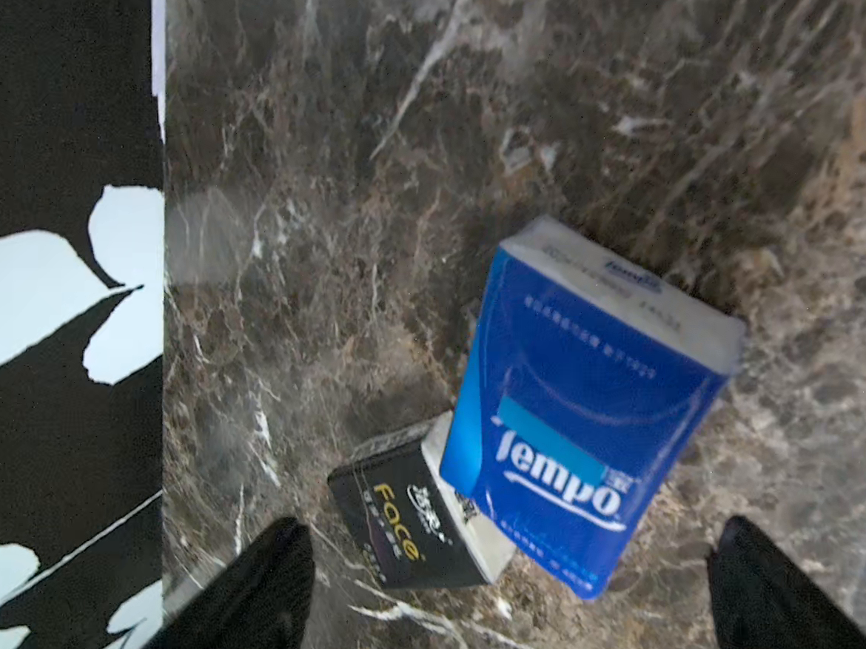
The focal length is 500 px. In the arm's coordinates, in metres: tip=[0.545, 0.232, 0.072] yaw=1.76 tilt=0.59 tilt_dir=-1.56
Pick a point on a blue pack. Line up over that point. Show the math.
Blue pack: at (586, 409)
Where the gripper would land: (565, 456)
Error right in the picture ≈ 0.004 m
Error up in the picture ≈ 0.014 m
Picture right, in the arm's axes = (cos(yaw), sin(yaw)) = (cos(1.76), sin(1.76)) = (-0.188, 0.982)
Picture up, in the arm's axes = (-sin(yaw), cos(yaw)) = (-0.982, -0.188)
Move = error right × picture right + error up × picture up = 0.004 × (-0.188, 0.982) + 0.014 × (-0.982, -0.188) = (-0.014, 0.001) m
New position = tip + move = (0.545, 0.232) + (-0.014, 0.001) = (0.531, 0.233) m
Distance to move = √((-0.014)² + 0.001²) = 0.014 m
Lined up before the move (within 0.02 m)? 0.014 < 0.02, so yes
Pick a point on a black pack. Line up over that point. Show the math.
Black pack: at (409, 510)
Where the gripper would land: (565, 456)
Error right in the picture ≈ -0.058 m
Error up in the picture ≈ -0.054 m
Picture right, in the arm's axes = (cos(yaw), sin(yaw)) = (cos(1.76), sin(1.76)) = (-0.188, 0.982)
Picture up, in the arm's axes = (-sin(yaw), cos(yaw)) = (-0.982, -0.188)
Move = error right × picture right + error up × picture up = -0.058 × (-0.188, 0.982) + (-0.054) × (-0.982, -0.188) = (0.064, -0.047) m
New position = tip + move = (0.545, 0.232) + (0.064, -0.047) = (0.609, 0.185) m
Distance to move = √(0.064² + (-0.047)²) = 0.079 m
Lined up before the move (within 0.02 m)? 0.079 ≥ 0.02, so no
